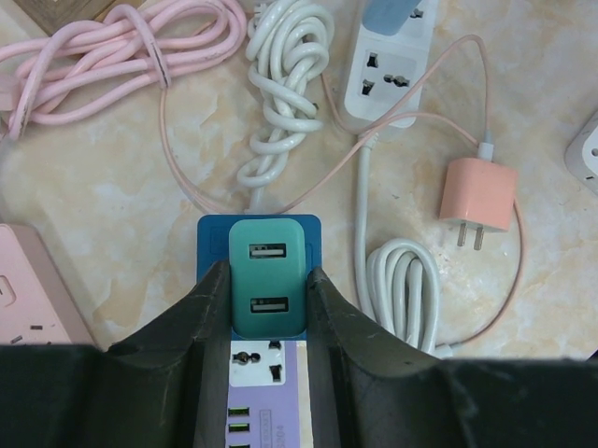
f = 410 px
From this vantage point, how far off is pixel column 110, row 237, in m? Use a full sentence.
The picture puts pixel column 110, row 237 at a depth of 0.27 m.
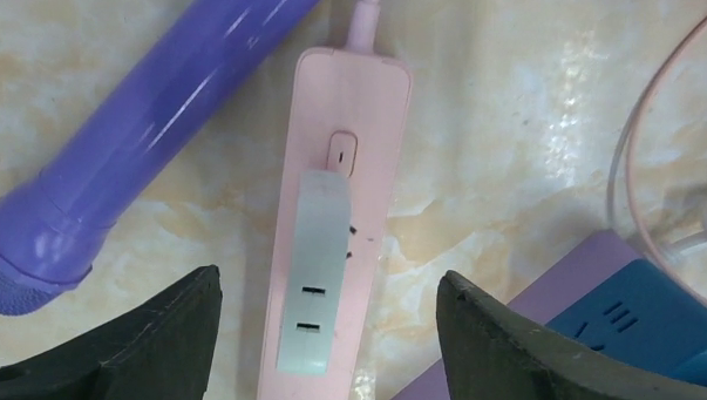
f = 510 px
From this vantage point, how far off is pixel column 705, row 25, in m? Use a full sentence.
The picture puts pixel column 705, row 25 at a depth of 0.21 m.
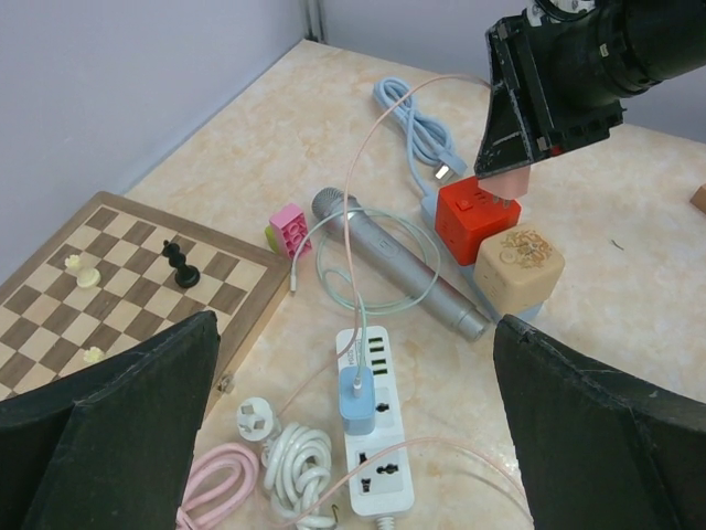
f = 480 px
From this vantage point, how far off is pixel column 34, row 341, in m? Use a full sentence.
The picture puts pixel column 34, row 341 at a depth of 0.47 m.
